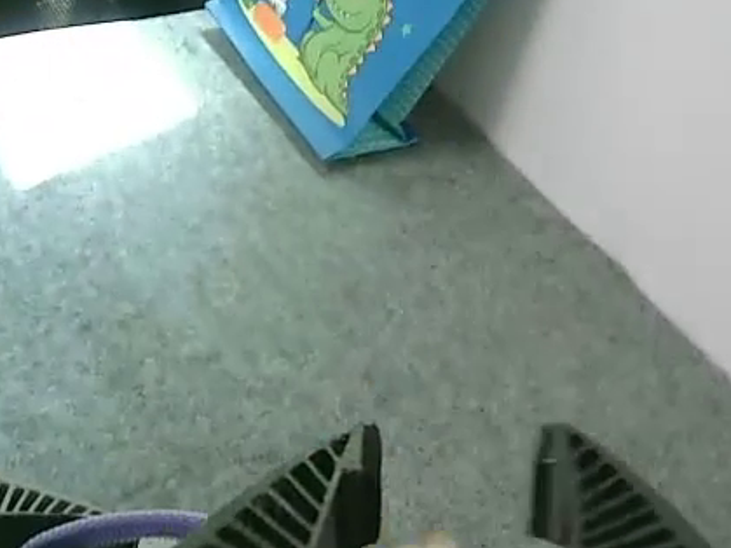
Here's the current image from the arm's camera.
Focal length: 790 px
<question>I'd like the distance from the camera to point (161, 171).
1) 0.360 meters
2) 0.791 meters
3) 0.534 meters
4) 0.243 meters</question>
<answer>3</answer>
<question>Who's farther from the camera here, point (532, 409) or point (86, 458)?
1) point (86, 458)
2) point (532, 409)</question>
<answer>2</answer>
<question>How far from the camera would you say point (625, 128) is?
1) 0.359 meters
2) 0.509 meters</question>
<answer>2</answer>
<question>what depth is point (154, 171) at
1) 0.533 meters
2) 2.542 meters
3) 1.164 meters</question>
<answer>1</answer>
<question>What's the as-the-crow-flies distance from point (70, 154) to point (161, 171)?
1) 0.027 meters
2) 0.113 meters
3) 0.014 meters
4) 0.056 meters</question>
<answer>4</answer>
